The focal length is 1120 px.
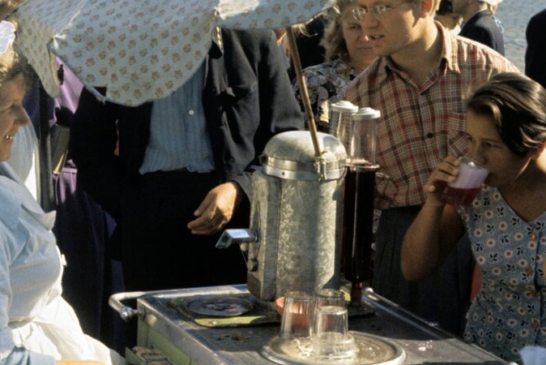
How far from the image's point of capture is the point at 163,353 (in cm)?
273

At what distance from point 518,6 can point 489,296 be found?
15271 millimetres

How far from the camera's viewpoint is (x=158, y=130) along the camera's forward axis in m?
3.51

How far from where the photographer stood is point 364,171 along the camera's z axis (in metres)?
2.68

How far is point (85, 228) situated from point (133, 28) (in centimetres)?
219

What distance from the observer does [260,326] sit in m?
2.58

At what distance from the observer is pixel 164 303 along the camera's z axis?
2.81 m

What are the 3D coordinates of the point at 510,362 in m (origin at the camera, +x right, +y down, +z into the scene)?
(0.54, 0.41, 2.56)

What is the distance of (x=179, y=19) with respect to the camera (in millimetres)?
2275

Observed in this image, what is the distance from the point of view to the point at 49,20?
2.45 meters

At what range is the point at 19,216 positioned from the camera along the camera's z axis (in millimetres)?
2466

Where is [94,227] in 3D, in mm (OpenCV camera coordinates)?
(-696, 174, 4433)

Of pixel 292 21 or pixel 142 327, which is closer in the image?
pixel 292 21

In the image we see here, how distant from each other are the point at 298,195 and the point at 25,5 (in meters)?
0.78

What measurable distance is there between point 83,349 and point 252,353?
17.9 inches

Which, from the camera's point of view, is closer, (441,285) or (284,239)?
(284,239)

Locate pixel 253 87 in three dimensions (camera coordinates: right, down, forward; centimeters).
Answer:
(-6, -30, 356)

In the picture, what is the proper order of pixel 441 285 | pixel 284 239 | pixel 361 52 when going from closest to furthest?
pixel 284 239 < pixel 441 285 < pixel 361 52

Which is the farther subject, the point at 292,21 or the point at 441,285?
the point at 441,285

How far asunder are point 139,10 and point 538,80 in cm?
448

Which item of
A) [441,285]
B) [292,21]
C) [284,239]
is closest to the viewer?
[292,21]

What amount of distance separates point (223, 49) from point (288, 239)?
43.9 inches

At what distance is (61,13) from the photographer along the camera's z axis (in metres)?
2.46
